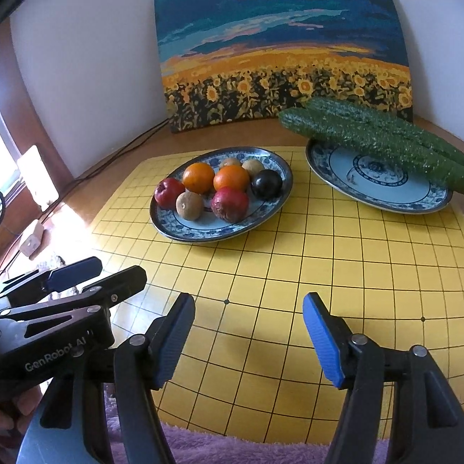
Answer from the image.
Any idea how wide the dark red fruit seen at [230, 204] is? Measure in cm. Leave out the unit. 3.1
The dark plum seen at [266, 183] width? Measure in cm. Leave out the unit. 2.8
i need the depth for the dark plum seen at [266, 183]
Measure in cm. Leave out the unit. 18.5
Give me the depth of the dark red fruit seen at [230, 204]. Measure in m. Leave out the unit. 0.171
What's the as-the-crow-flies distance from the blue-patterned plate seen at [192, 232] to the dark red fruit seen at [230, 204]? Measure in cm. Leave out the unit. 4.5
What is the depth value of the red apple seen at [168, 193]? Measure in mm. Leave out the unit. 195
